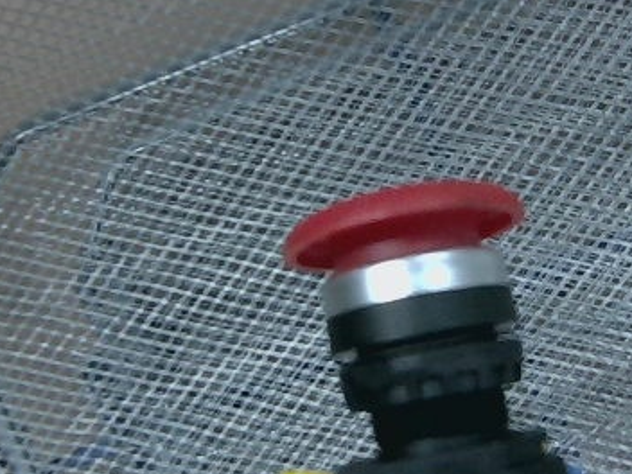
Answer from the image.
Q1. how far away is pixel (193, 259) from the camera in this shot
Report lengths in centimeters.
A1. 30.6

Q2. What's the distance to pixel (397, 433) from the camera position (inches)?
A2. 4.8

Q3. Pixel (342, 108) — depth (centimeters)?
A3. 30.5

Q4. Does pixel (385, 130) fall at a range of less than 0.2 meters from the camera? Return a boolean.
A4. false

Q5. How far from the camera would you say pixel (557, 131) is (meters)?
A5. 0.286

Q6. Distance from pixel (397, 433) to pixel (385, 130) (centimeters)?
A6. 19.3

